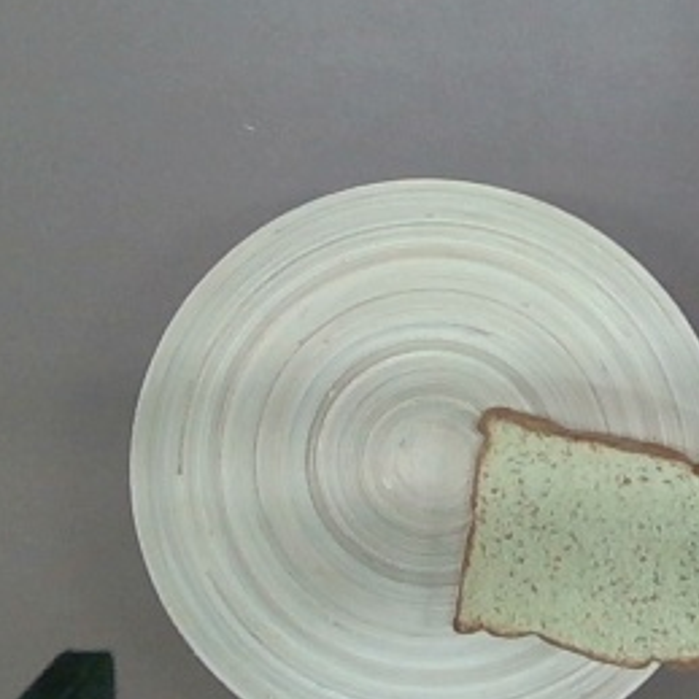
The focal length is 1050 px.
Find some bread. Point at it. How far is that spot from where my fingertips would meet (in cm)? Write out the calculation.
Where the fingertips would meet: at (428, 677), depth ≈ 16.4 cm
Bread: at (608, 541), depth ≈ 51.8 cm
Ahead = object depth - fingertip depth = 51.8 - 16.4 = 35.4 cm
Right of the fingertips ≈ 6.7 cm
Down from the fingertips ≈ 6.6 cm
Distance = sqrt(ahead^2 + right^2 + down^2) = sqrt(35.4^2 + 6.7^2 + 6.6^2) = 36.6 cm
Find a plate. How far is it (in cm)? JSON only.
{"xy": [319, 379], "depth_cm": 54.1}
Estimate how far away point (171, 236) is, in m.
0.54
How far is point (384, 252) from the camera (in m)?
0.52
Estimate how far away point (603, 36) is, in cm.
53.3
